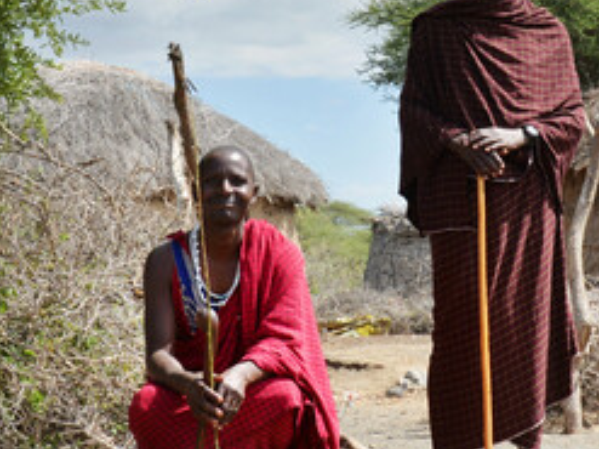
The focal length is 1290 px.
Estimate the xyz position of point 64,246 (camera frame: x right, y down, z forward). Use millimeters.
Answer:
(-1199, 106, 6780)

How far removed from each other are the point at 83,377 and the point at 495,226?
234cm

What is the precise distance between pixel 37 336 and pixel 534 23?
2.82 metres

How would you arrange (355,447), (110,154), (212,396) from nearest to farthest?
(212,396) < (355,447) < (110,154)

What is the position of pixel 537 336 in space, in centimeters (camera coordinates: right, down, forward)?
(93, 44, 505)

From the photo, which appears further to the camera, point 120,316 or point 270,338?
point 120,316

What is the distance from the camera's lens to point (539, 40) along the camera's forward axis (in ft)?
17.1

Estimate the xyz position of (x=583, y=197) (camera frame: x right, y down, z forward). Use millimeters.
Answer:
(1699, -157, 7634)

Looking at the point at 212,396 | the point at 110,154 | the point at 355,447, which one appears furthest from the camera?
the point at 110,154

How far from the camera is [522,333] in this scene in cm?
505

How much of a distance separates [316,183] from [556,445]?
1454cm

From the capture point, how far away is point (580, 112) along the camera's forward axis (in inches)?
207

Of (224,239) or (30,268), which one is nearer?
(224,239)

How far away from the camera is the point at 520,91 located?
513 cm

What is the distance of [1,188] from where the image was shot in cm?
673

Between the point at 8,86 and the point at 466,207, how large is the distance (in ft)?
9.50

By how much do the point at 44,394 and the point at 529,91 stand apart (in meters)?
2.76

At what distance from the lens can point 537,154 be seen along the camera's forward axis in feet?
16.6

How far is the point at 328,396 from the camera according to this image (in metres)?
4.82

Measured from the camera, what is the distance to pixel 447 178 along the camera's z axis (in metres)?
5.08

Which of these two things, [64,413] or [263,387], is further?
[64,413]

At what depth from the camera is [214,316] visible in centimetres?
441

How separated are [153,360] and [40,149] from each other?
2.72m
